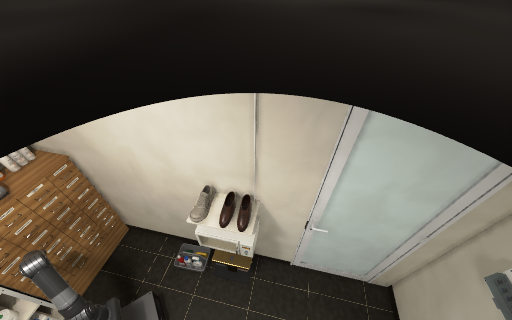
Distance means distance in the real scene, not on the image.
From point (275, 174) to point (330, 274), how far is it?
1.714 metres

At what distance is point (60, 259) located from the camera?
186.0 centimetres

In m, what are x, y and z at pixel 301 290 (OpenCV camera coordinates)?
(0.498, 1.429, 2.231)

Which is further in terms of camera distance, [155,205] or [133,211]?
[133,211]

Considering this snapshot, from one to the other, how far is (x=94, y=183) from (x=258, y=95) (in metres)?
2.026

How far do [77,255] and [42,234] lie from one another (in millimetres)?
471

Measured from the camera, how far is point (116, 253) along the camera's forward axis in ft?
8.155

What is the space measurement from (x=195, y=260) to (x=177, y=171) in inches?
46.29

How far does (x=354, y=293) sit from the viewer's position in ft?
7.272

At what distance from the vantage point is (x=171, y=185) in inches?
69.74

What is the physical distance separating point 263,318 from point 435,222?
1.768m

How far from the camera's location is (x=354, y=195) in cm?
139.3

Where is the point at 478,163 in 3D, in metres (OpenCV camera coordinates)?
(1.131, 0.018, 1.036)

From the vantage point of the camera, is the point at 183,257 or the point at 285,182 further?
the point at 183,257

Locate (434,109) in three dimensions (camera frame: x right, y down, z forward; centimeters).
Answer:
(1.5, -0.4, 1.7)

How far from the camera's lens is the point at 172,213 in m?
2.149

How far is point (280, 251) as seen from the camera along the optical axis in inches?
87.57

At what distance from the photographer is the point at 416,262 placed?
5.837 ft

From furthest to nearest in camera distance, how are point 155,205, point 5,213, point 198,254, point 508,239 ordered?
point 198,254, point 155,205, point 5,213, point 508,239

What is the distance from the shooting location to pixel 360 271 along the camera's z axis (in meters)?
2.186

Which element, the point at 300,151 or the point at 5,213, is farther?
the point at 5,213

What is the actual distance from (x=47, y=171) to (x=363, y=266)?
9.813ft

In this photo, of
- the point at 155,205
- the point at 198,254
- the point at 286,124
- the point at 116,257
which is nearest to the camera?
the point at 286,124
